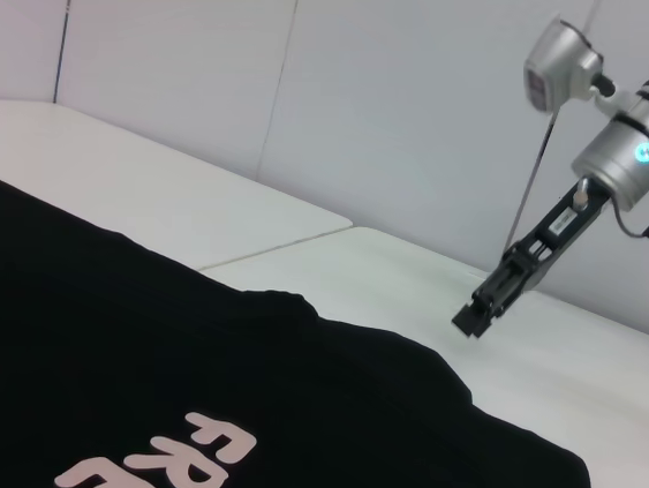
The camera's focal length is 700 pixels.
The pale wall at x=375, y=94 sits 884 mm from the camera.
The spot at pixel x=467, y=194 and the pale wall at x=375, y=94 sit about 171 mm from each other.
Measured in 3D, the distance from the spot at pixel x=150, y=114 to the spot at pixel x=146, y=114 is 6 mm.
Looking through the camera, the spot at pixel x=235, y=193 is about 889 mm away.
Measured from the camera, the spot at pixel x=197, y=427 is 398 mm away.
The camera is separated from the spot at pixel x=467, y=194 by 856 mm.
